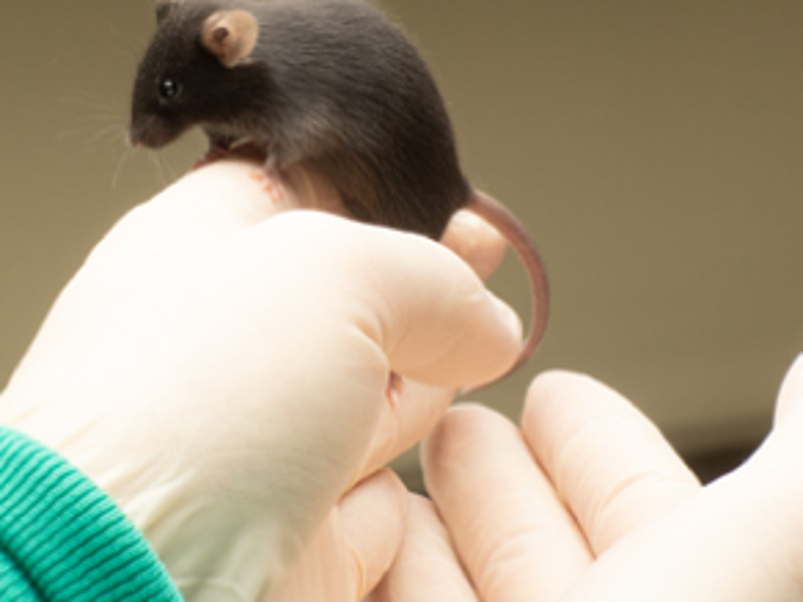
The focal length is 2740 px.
<question>which is deeper the white latex glove at pixel x=609, y=597 or the mouse at pixel x=317, y=108</question>
<answer>The mouse.</answer>
<question>how far between the white latex glove at pixel x=609, y=597 and the mouse at pixel x=317, y=108</question>
<answer>14.8 centimeters.</answer>
